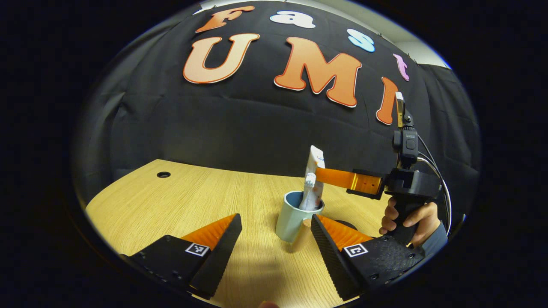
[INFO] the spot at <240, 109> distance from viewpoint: 48.8 cm.
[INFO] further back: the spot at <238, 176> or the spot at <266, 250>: The spot at <238, 176>.
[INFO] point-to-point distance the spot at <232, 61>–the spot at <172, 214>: 62.0 cm.
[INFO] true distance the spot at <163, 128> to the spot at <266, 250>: 65.2 cm.
